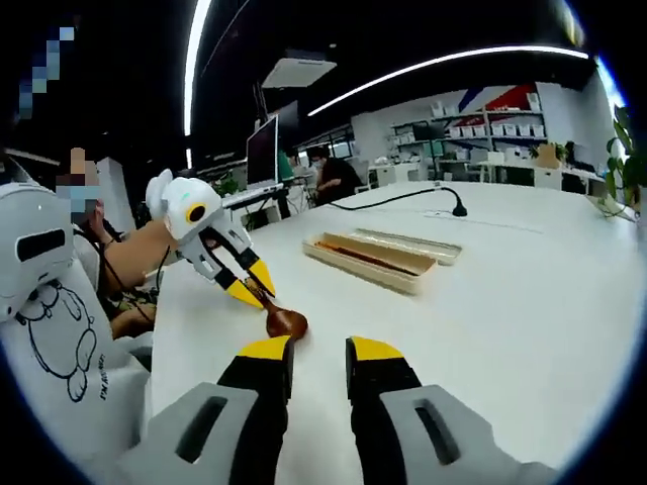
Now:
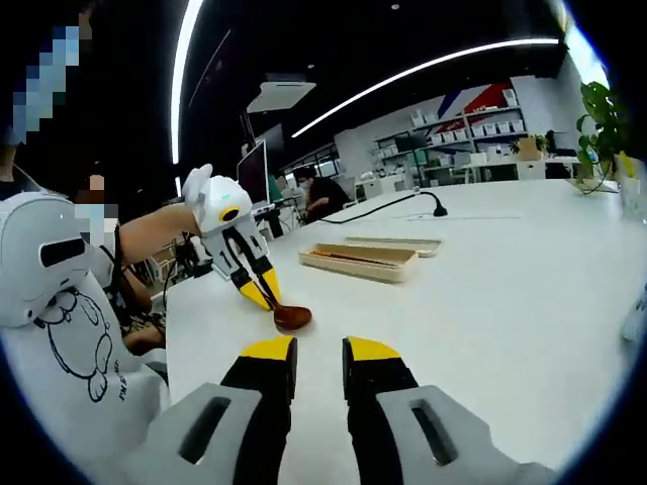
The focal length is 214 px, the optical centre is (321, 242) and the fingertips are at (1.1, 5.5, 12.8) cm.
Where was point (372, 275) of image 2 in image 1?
[385, 281]
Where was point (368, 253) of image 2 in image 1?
[381, 253]
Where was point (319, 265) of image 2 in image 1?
[325, 259]
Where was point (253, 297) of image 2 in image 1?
[242, 298]
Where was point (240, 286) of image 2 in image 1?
[226, 287]
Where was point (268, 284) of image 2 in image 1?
[259, 279]
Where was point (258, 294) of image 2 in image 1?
[247, 294]
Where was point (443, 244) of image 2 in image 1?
[463, 251]
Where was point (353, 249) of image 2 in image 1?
[364, 245]
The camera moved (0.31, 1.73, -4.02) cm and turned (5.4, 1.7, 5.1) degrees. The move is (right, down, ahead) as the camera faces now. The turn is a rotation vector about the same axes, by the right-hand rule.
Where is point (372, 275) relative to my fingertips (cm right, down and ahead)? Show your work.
In image 1: (385, 281)
Lens distortion: small
Corrected for the turn = (385, 281) rotated by (-5.4, -1.7, -5.1) degrees = (384, 296)
Disparity in y = 296 - 275 = 21 px
Pixels from centre = 296 - 242 = 54 px
Depth = (focal length · move down - pixels from centre · move ahead) / disparity = (214 · 1.73 - 54 · (-4.02)) / 21 = (370.22 - (-217.08)) / 21 = 587.3 / 21 = 28.0 cm
Right of the camera ≈ 6.9 cm
Down from the camera ≈ 4.5 cm
From the fingertips = (right, down, depth) - fingertips = (6.9, 4.5, 28.0) - (1.1, 5.5, 12.8) = (5.8, -1.0, 15.2) cm
If I closed now, would that point be between the fingertips? no
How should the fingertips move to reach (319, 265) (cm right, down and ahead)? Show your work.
In image 1: (325, 259)
Lens distortion: small
Corrected for the turn = (325, 259) rotated by (-5.4, -1.7, -5.1) degrees = (321, 279)
Disparity in y = 279 - 265 = 14 px
Pixels from centre = 279 - 242 = 37 px
Depth = (focal length · move down - pixels from centre · move ahead) / disparity = (214 · 1.73 - 37 · (-4.02)) / 14 = (370.22 - (-148.74)) / 14 = 518.96 / 14 = 37.1 cm
Right of the camera = (x - centre x) · depth / focal length = (319 - 321) · 37.1 / 214 = -0.3 cm
Down from the camera = (y - centre y) · depth / focal length = (265 - 242) · 37.1 / 214 = 4.0 cm
From the fingertips = (right, down, depth) - fingertips = (-0.3, 4.0, 37.1) - (1.1, 5.5, 12.8) = (-1.4, -1.5, 24.3) cm
If I closed now, would that point be between the fingertips? no
